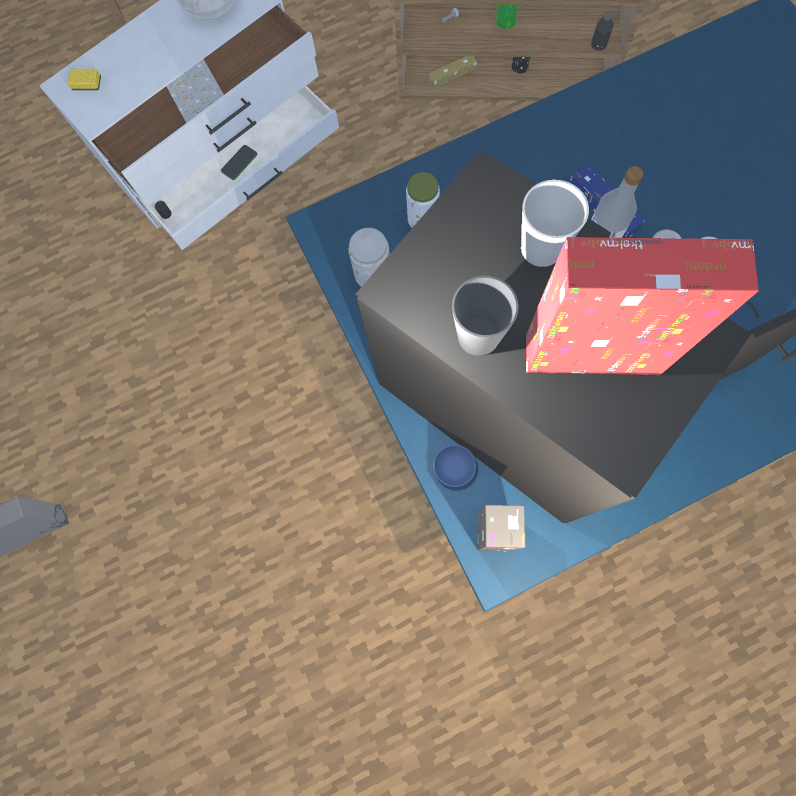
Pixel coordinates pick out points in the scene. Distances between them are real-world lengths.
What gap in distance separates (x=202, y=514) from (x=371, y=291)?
1.457 metres

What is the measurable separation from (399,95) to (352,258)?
1503mm

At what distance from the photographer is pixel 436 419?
4.416 feet

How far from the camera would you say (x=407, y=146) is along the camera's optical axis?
253.3 centimetres

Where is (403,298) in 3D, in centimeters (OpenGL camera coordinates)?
(0.8, 15.1, -99.5)

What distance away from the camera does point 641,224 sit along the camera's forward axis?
1494 millimetres

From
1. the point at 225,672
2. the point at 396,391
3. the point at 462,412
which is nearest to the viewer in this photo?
the point at 462,412

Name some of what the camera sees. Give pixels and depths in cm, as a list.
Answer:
- jar (367, 252): 137.9 cm
- bowl (454, 466): 139.4 cm

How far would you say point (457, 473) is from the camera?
1390 millimetres

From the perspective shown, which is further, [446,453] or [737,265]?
[446,453]

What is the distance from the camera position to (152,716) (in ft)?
6.698

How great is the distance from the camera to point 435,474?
1368 mm

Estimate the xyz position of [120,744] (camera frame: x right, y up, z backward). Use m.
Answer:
(-0.860, -1.074, -2.024)

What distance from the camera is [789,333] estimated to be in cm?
113.4

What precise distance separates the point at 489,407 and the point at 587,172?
0.806 metres

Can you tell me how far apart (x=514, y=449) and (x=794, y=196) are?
1005 millimetres

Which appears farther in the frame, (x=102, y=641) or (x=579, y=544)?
(x=102, y=641)

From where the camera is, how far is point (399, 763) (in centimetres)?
197.6
